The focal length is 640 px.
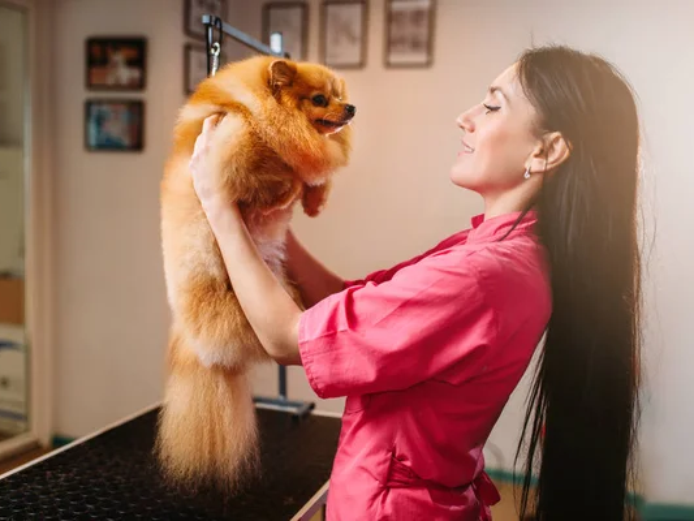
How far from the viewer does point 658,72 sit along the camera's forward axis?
2.24 m

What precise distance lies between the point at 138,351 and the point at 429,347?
2.43m

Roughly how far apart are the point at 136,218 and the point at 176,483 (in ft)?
6.09

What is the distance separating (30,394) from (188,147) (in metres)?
2.50

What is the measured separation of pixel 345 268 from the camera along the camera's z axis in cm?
280

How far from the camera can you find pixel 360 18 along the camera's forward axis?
2648mm

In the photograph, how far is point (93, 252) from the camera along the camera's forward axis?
3.03 meters

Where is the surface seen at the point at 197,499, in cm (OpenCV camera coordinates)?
(-30, 49, 131)

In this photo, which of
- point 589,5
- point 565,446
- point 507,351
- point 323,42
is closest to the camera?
point 507,351

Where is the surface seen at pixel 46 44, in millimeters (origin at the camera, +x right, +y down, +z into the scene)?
(-1361, -975, 2923)

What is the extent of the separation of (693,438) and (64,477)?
2108mm

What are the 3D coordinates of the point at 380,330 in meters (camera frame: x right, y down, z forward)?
(0.05, 0.10, 0.89)

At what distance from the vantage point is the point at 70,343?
311 cm

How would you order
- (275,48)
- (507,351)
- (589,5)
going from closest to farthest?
(507,351), (275,48), (589,5)

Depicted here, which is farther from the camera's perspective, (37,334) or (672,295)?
(37,334)

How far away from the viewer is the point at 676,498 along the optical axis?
7.80 ft

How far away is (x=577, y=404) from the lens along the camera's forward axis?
111 centimetres

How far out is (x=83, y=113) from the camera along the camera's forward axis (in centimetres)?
295

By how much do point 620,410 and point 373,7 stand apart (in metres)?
2.04

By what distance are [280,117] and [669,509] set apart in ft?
7.27

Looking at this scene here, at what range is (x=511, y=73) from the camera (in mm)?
1007

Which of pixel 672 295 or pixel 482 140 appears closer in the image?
pixel 482 140

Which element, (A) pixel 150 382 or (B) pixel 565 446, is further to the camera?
(A) pixel 150 382
